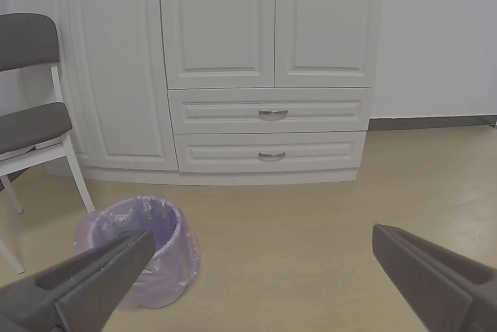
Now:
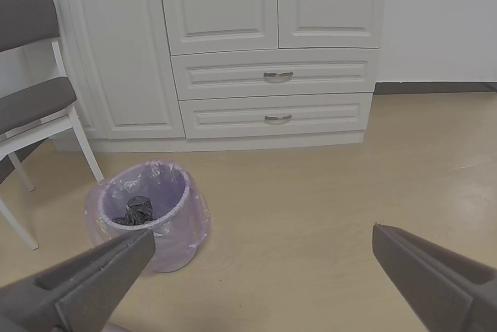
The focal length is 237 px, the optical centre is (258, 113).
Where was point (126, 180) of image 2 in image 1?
[116, 213]
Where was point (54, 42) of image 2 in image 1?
[53, 67]
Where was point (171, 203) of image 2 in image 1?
[162, 240]
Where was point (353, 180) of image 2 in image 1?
[346, 218]
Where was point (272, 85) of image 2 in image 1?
[266, 123]
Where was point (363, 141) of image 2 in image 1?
[356, 178]
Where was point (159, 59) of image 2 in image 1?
[156, 92]
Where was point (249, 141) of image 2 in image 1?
[242, 177]
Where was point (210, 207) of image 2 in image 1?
[201, 243]
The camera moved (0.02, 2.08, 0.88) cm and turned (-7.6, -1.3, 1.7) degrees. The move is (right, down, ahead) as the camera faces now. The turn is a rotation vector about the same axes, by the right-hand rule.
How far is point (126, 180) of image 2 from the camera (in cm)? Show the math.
Match in image 1: (116, 213)
Lens distortion: too large to triangulate
Depth: about 57.1 cm
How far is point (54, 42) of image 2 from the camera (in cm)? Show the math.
Match in image 1: (53, 67)
Lens distortion: too large to triangulate
Depth: about 73.0 cm
